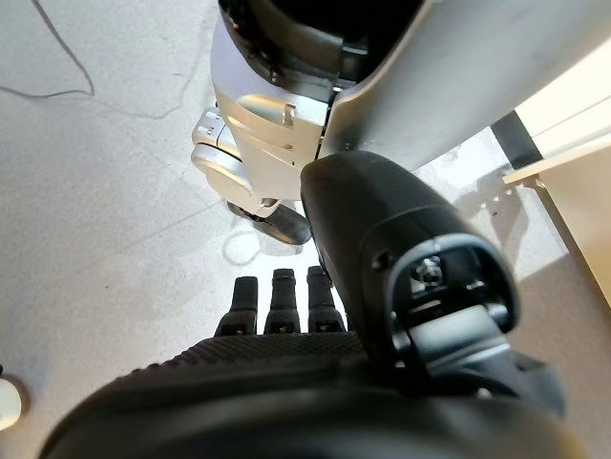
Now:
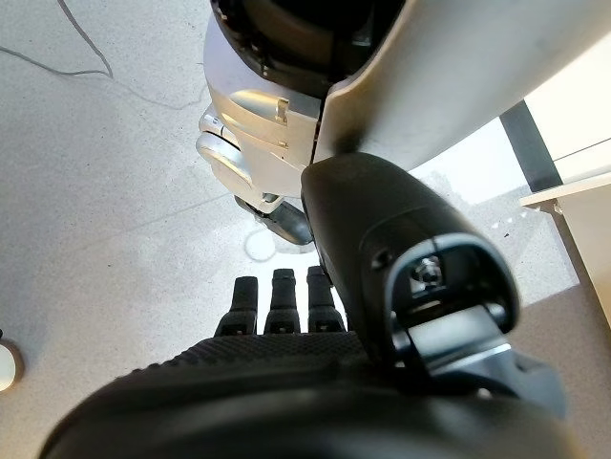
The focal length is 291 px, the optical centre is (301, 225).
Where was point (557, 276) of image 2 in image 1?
[546, 248]
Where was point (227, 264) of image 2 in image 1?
[227, 272]
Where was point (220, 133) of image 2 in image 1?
[215, 143]
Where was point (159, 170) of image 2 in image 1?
[147, 185]
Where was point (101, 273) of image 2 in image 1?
[99, 296]
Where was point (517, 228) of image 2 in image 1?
[504, 205]
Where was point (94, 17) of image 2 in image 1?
[64, 37]
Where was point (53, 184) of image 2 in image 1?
[39, 210]
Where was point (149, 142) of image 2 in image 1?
[133, 157]
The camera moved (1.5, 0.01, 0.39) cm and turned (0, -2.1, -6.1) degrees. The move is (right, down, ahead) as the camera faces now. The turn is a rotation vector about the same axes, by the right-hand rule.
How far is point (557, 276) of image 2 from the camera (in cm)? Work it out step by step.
Match in image 1: (546, 248)
Lens distortion: small
Corrected for the turn = (546, 248) rotated by (0, 2.1, 6.1) degrees = (561, 276)
Parallax in x = 561 - 557 = 4 px, too small to triangulate
Estimated depth ≈ 78.3 cm
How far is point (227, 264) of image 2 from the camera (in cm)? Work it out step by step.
Match in image 1: (227, 272)
Lens distortion: small
Corrected for the turn = (227, 272) rotated by (0, 2.1, 6.1) degrees = (234, 264)
Parallax in x = 234 - 227 = 7 px, too small to triangulate
Estimated depth ≈ 74.6 cm
